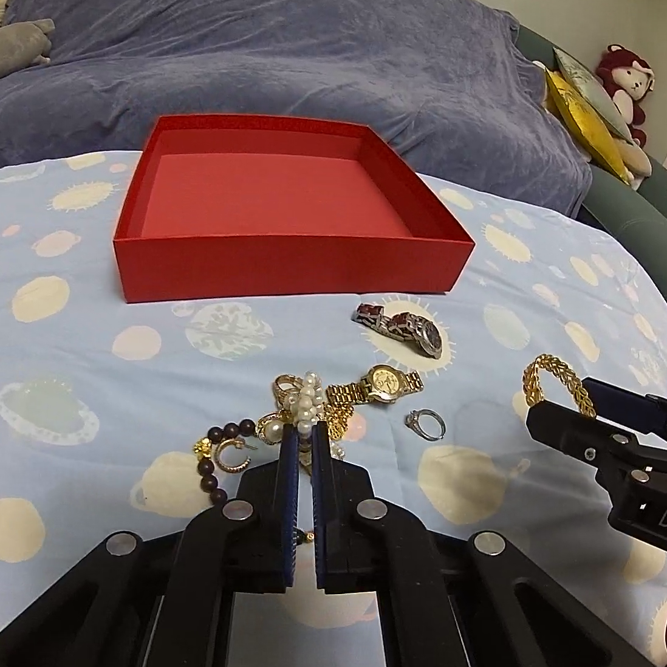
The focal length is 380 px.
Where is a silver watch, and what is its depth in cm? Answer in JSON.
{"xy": [407, 327], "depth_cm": 23.1}
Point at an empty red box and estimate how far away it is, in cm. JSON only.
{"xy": [271, 203], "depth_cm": 32.3}
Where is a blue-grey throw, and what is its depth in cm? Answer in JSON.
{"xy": [246, 45], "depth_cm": 83.6}
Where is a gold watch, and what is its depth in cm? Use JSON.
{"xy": [383, 383], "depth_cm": 20.4}
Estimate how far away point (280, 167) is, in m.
0.374
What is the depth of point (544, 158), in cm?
87.1
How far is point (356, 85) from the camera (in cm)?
75.3
